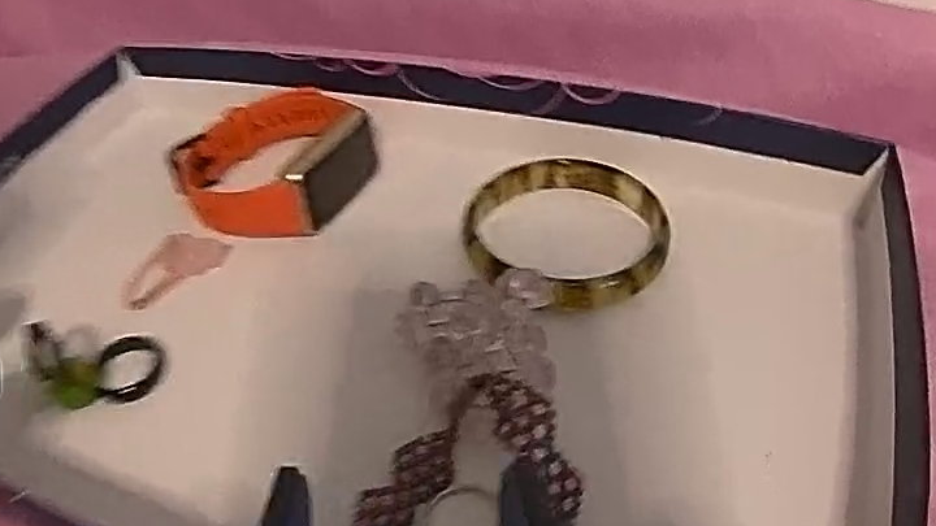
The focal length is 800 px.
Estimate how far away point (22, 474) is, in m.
0.193
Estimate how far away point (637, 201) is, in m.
0.238
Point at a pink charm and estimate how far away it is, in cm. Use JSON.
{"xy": [189, 253], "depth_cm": 24.2}
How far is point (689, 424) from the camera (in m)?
0.183
